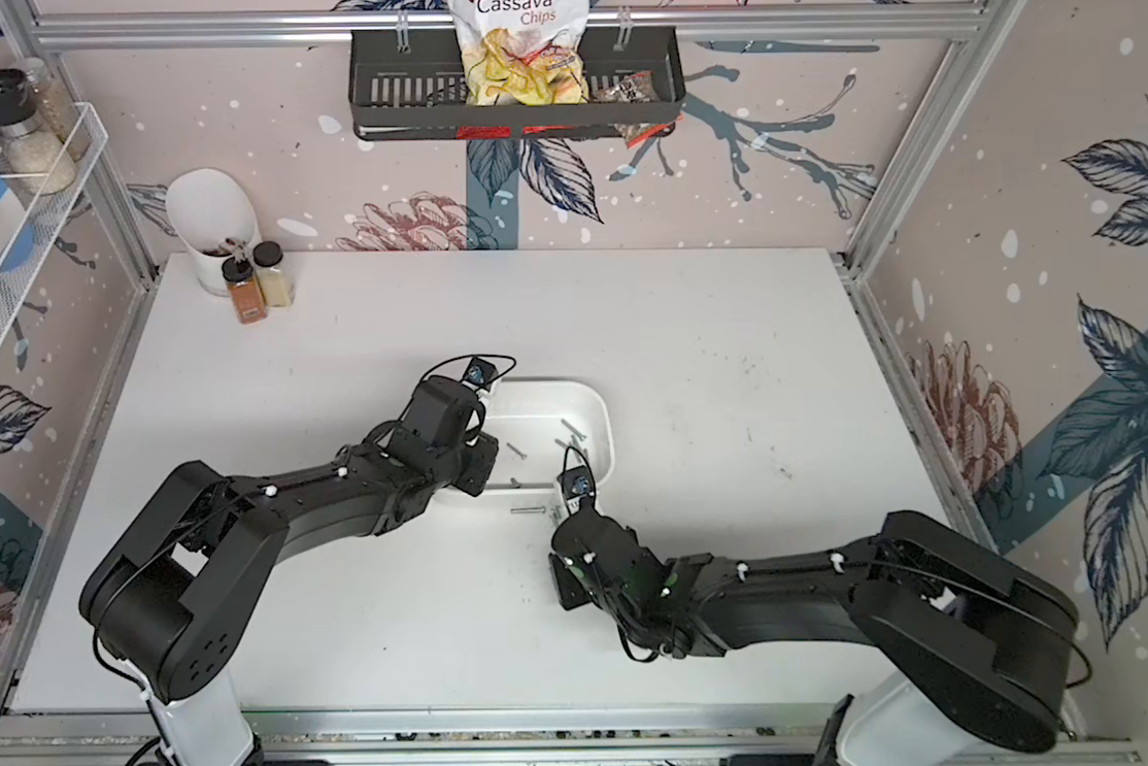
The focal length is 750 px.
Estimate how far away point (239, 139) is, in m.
1.11
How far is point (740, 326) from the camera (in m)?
1.16
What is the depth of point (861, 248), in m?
1.23
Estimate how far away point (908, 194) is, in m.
1.14
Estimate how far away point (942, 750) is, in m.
0.54
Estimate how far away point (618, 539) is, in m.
0.70
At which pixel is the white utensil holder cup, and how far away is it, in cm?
(210, 211), 112.9 cm
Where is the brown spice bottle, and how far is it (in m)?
(249, 303), 1.129 m
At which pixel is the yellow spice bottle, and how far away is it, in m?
(271, 271), 1.122 m
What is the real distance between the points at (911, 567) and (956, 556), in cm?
3.6
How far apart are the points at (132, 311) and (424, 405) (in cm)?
72.9
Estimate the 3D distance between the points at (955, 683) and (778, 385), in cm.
66.3
